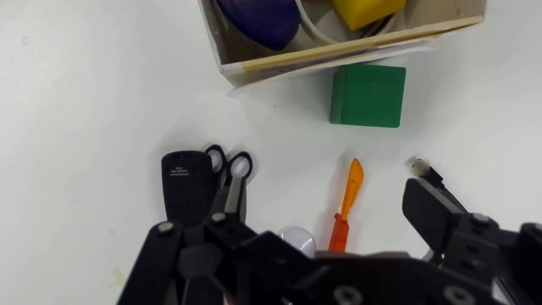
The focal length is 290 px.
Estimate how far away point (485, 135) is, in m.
0.290
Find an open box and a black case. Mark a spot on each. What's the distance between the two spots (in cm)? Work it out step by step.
Open box: pixel (296, 61), depth ≈ 19.6 cm
Black case: pixel (186, 182), depth ≈ 26.5 cm
Gap in the image plane ≈ 12.9 cm
Depth gap = 26.5 - 19.6 = 6.9 cm
Straight-line distance = √(gap in the image plane² + depth gap²) = √(12.9² + 6.9²) = 14.6 cm
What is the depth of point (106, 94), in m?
0.287
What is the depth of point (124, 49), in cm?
28.3
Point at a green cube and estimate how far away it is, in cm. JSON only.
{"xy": [373, 96], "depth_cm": 23.7}
